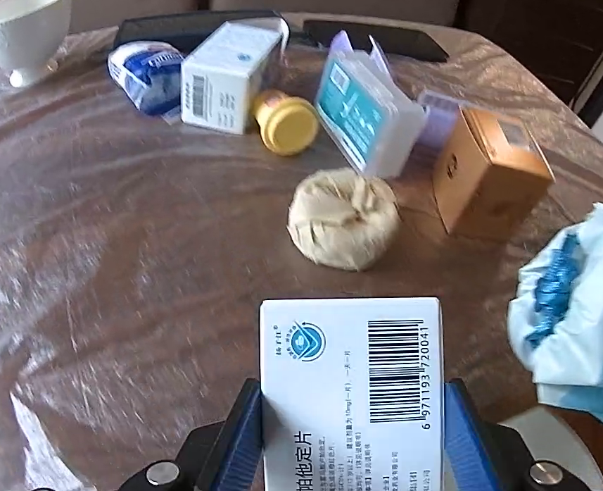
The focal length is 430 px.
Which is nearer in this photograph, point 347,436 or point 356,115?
point 347,436

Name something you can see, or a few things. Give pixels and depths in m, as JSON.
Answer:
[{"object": "table", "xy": [39, 267], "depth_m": 0.189}, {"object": "teal label", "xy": [366, 110], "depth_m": 0.238}]

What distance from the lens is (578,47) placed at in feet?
4.863

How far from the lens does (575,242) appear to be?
0.123 metres

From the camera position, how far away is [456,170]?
0.232m

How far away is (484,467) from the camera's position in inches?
2.88

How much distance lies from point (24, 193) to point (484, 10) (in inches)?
66.56

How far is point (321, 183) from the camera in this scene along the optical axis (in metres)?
0.221

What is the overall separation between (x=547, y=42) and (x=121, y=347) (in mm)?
1889

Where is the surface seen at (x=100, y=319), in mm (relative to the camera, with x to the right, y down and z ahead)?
(-91, 31, 177)

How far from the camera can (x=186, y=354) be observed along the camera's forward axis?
17.4cm

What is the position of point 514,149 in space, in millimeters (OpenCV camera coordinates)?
(114, -55, 211)

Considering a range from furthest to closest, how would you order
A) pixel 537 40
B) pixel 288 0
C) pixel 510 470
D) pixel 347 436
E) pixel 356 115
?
pixel 537 40 → pixel 288 0 → pixel 356 115 → pixel 347 436 → pixel 510 470

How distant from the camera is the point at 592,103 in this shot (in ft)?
3.204

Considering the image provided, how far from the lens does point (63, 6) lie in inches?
10.28

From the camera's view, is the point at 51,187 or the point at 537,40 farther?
the point at 537,40

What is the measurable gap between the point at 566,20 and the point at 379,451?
1.926 m

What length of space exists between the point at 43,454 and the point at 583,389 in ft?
0.651
